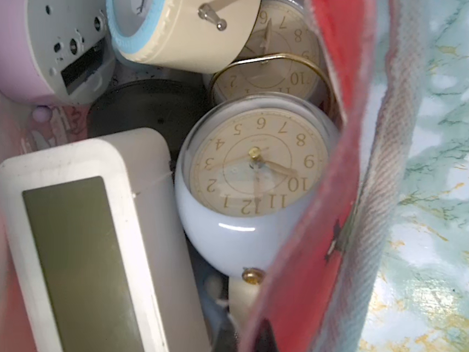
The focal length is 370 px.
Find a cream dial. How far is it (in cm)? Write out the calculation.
Location: (259, 160)
Endpoints: (190, 189), (321, 136)
Apparent size = √((321 − 190)² + (189 − 136)²) = 141 px
True size ≈ 6.5 cm
Depth = focal length × true size / apparent size = 370 × 6.5 / 141 = 17.1 cm
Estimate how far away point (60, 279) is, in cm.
16.9
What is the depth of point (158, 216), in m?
0.165
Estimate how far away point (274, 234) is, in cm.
15.7
